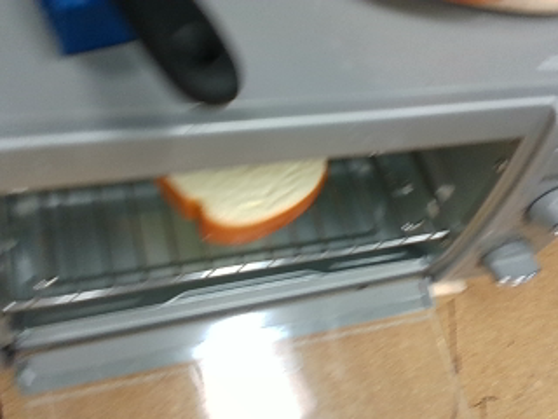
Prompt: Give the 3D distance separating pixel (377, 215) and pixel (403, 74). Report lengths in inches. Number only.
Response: 7

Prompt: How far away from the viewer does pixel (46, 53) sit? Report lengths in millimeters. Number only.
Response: 212

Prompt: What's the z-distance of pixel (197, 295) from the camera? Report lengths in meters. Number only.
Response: 0.34

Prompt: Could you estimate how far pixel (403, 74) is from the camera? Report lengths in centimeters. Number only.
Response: 25

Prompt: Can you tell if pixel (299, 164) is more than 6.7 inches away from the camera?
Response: yep

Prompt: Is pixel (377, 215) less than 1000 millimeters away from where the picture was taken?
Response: yep

